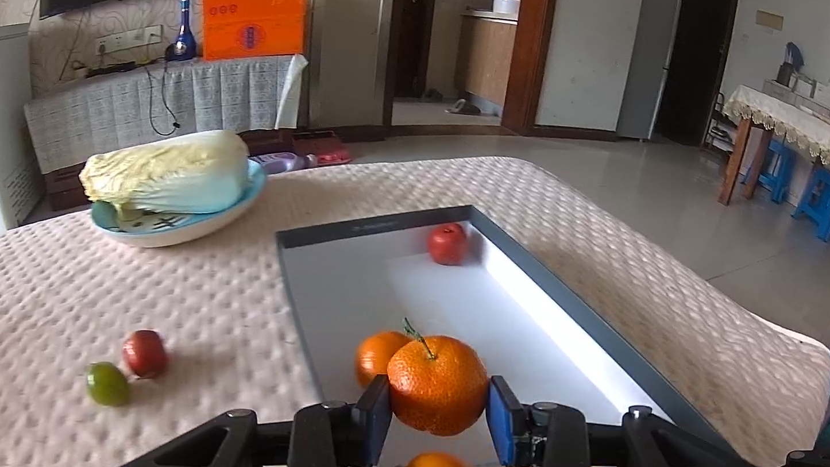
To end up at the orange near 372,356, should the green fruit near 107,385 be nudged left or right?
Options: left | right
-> right
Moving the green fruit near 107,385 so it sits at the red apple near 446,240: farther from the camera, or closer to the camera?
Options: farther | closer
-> farther
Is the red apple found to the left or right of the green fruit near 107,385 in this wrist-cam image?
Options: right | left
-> right
